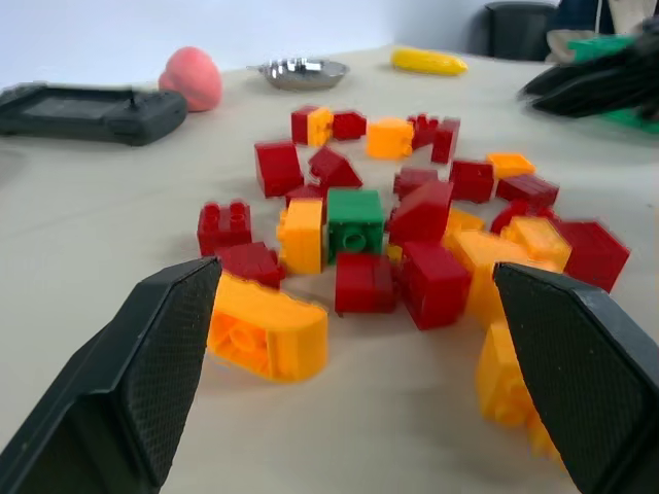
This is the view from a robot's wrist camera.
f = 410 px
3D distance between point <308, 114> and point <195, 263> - 0.350 metres
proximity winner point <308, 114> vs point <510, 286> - point <510, 286>
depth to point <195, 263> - 0.092 metres
